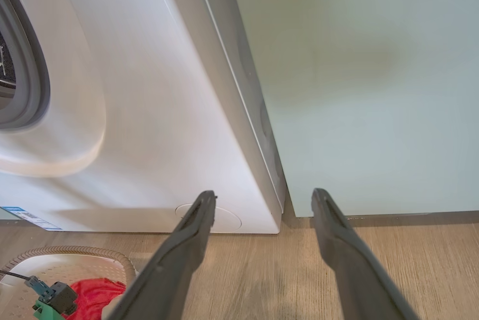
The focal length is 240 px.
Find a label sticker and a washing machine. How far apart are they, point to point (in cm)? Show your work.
Label sticker: pixel (19, 212), depth ≈ 50.5 cm
Washing machine: pixel (109, 117), depth ≈ 23.4 cm
Offset in the image plane ≈ 41.8 cm
Depth offset = 50.5 − 23.4 = 27.1 cm
Distance = √(offset in the image plane² + depth offset²) = √(41.8² + 27.1²) = 49.8 cm
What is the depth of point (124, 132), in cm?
25.0
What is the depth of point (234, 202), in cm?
34.5
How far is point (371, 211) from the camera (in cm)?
33.9
